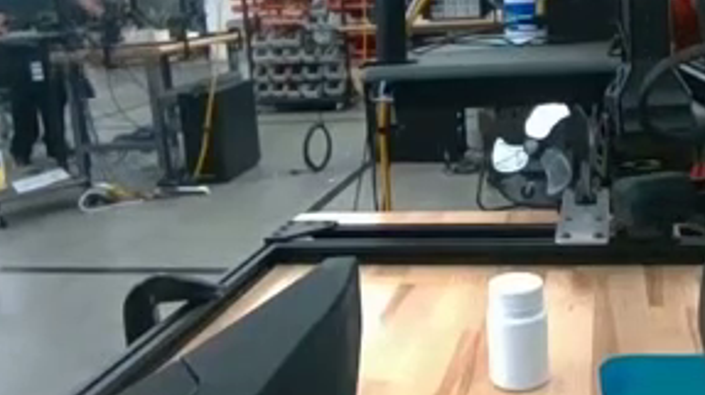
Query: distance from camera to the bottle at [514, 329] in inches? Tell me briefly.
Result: The bottle at [514, 329] appears at a camera distance of 20in.
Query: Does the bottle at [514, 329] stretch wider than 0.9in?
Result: Yes
